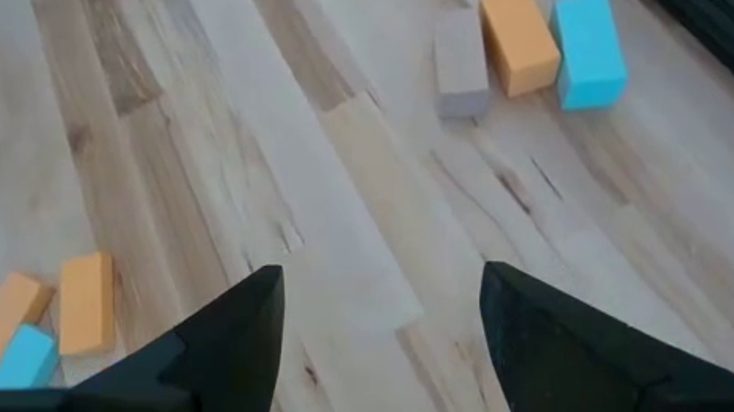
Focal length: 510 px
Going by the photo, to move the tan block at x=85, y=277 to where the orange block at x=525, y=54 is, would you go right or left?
right
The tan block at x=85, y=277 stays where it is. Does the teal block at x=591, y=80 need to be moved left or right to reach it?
left
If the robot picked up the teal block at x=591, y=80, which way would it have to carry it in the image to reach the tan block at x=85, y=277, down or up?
down
